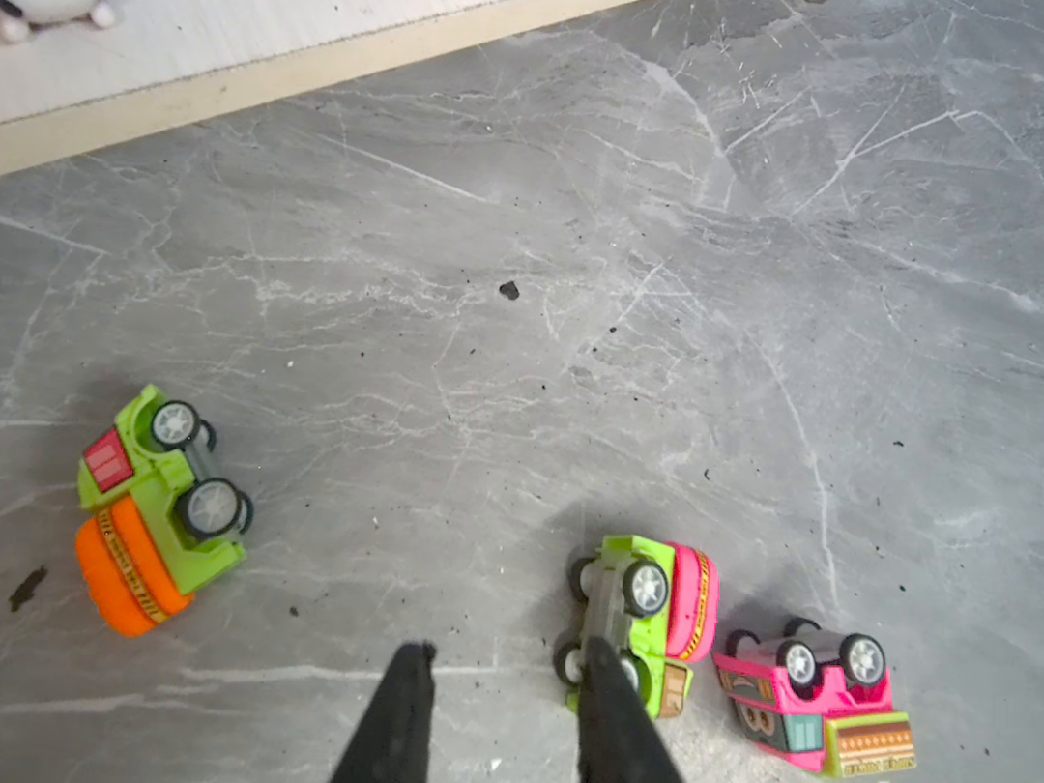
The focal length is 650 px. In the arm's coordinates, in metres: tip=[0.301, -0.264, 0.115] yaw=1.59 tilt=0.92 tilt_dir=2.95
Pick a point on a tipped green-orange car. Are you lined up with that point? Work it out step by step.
Tipped green-orange car: pixel (158, 507)
Spot straight below the gripper: (400, 654)
Error right in the picture ≈ -0.064 m
Error up in the picture ≈ 0.032 m
Picture right, in the arm's axes = (cos(yaw), sin(yaw)) = (cos(1.59), sin(1.59)) = (-0.019, 1.000)
Picture up, in the arm's axes = (-sin(yaw), cos(yaw)) = (-1.000, -0.019)
Move = error right × picture right + error up × picture up = -0.064 × (-0.019, 1.000) + 0.032 × (-1.000, -0.019) = (-0.031, -0.065) m
New position = tip + move = (0.301, -0.264) + (-0.031, -0.065) = (0.270, -0.329) m
Length of the move = √((-0.031)² + (-0.065)²) = 0.072 m
Lined up (within 0.02 m)? 0.072 ≥ 0.02, so no
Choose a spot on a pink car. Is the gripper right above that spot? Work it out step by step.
Pink car: pixel (822, 693)
Spot straight below the gripper: (400, 654)
Error right in the picture ≈ 0.116 m
Error up in the picture ≈ -0.010 m
Picture right, in the arm's axes = (cos(yaw), sin(yaw)) = (cos(1.59), sin(1.59)) = (-0.019, 1.000)
Picture up, in the arm's axes = (-sin(yaw), cos(yaw)) = (-1.000, -0.019)
Move = error right × picture right + error up × picture up = 0.116 × (-0.019, 1.000) + (-0.010) × (-1.000, -0.019) = (0.008, 0.116) m
New position = tip + move = (0.301, -0.264) + (0.008, 0.116) = (0.309, -0.148) m
Length of the move = √(0.008² + 0.116²) = 0.116 m
Lined up (within 0.02 m)? 0.116 ≥ 0.02, so no
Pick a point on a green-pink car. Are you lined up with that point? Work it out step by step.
Green-pink car: pixel (646, 621)
Spot straight below the gripper: (400, 654)
Error right in the picture ≈ 0.062 m
Error up in the picture ≈ 0.008 m
Picture right, in the arm's axes = (cos(yaw), sin(yaw)) = (cos(1.59), sin(1.59)) = (-0.019, 1.000)
Picture up, in the arm's axes = (-sin(yaw), cos(yaw)) = (-1.000, -0.019)
Move = error right × picture right + error up × picture up = 0.062 × (-0.019, 1.000) + 0.008 × (-1.000, -0.019) = (-0.009, 0.062) m
New position = tip + move = (0.301, -0.264) + (-0.009, 0.062) = (0.292, -0.202) m
Length of the move = √((-0.009)² + 0.062²) = 0.063 m
Lined up (within 0.02 m)? 0.063 ≥ 0.02, so no
